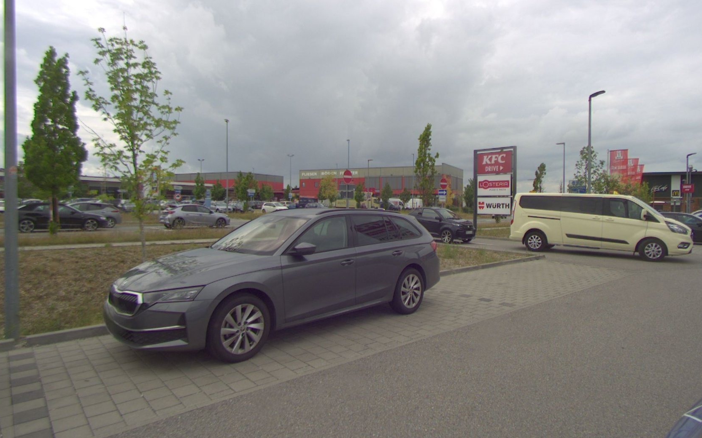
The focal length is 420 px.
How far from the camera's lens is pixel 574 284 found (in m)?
8.22

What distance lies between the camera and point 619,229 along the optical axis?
12709mm

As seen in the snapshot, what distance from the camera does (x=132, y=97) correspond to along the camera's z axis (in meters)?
8.79

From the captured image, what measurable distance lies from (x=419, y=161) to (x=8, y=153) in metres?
25.6

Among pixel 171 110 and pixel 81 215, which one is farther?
pixel 81 215

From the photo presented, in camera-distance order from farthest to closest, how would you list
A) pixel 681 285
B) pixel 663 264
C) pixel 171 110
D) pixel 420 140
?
pixel 420 140 > pixel 663 264 > pixel 171 110 > pixel 681 285

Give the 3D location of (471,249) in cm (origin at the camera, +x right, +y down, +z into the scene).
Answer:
(409, 97, 1406)

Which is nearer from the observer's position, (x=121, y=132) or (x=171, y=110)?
(x=121, y=132)

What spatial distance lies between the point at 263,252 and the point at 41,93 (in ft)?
49.1

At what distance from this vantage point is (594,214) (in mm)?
13139

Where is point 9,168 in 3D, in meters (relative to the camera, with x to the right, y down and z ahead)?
(-3.85, -0.55, 4.80)

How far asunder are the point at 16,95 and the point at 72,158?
39.7 ft

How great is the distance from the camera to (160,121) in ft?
31.7

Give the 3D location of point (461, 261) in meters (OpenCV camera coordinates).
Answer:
(3.00, 1.10, 11.29)

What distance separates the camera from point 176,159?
32.1 ft

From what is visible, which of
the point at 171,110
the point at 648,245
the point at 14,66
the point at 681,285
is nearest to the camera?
the point at 14,66

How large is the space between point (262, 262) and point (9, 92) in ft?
11.5

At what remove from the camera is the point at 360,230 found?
17.6 ft

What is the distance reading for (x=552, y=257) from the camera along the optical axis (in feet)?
39.7

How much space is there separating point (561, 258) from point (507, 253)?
155 centimetres

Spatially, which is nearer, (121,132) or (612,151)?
(121,132)

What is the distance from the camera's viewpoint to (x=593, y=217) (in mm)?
13134

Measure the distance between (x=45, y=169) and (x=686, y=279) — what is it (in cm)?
1905
